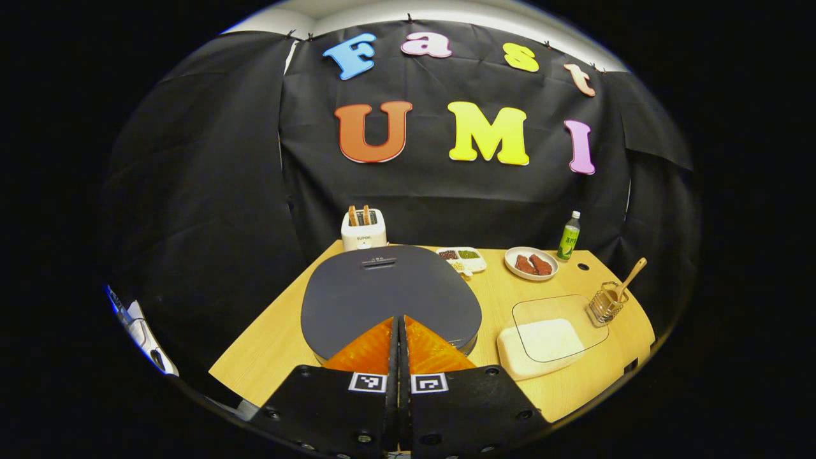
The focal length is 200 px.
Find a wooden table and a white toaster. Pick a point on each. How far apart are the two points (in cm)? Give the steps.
Wooden table: at (268, 347), depth ~ 27.2 cm
White toaster: at (363, 231), depth ~ 54.3 cm
Gap across the image ~ 31.0 cm
Depth gap = 54.3 - 27.2 = 27.1 cm
Straight-line distance = sqrt(gap across the image**2 + depth gap**2) = sqrt(31.0**2 + 27.1**2) = 41.2 cm
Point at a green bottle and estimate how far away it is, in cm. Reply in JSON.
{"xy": [568, 227], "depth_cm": 52.9}
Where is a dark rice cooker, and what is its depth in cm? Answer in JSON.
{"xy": [388, 291], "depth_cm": 21.3}
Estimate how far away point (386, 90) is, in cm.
62.8
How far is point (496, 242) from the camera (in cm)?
80.5
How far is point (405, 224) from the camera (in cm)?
82.3
